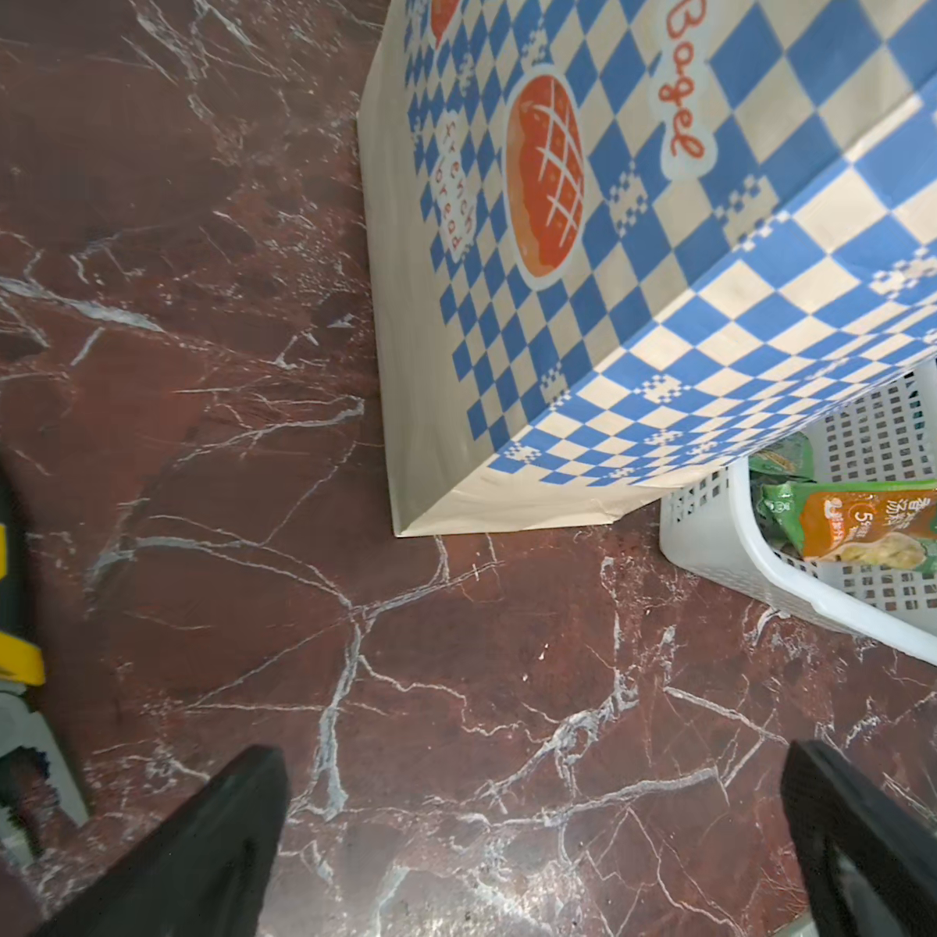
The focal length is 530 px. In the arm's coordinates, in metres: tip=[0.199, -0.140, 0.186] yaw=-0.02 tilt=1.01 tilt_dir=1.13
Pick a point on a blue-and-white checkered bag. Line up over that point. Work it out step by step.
Blue-and-white checkered bag: pixel (735, 203)
Spot straight below the gripper: (319, 735)
Error right in the picture ≈ 0.019 m
Error up in the picture ≈ 0.096 m
Picture right, in the arm's axes = (cos(yaw), sin(yaw)) = (cos(-0.02), sin(-0.02)) = (1.000, -0.020)
Picture up, in the arm's axes = (-sin(yaw), cos(yaw)) = (0.020, 1.000)
Move = error right × picture right + error up × picture up = 0.019 × (1.000, -0.020) + 0.096 × (0.020, 1.000) = (0.021, 0.096) m
Goal = tip + move = (0.199, -0.140) + (0.021, 0.096) = (0.220, -0.044) m
Distance to move = √(0.021² + 0.096²) = 0.098 m
Lined up before the move (within 0.02 m)? 0.098 ≥ 0.02, so no
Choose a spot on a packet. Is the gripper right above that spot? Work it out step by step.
Packet: pixel (922, 525)
Spot straight below the gripper: (319, 735)
Error right in the picture ≈ 0.313 m
Error up in the picture ≈ 0.106 m
Picture right, in the arm's axes = (cos(yaw), sin(yaw)) = (cos(-0.02), sin(-0.02)) = (1.000, -0.020)
Picture up, in the arm's axes = (-sin(yaw), cos(yaw)) = (0.020, 1.000)
Move = error right × picture right + error up × picture up = 0.313 × (1.000, -0.020) + 0.106 × (0.020, 1.000) = (0.315, 0.100) m
Goal = tip + move = (0.199, -0.140) + (0.315, 0.100) = (0.514, -0.040) m
Distance to move = √(0.315² + 0.100²) = 0.330 m
Lined up (within 0.02 m)? 0.330 ≥ 0.02, so no
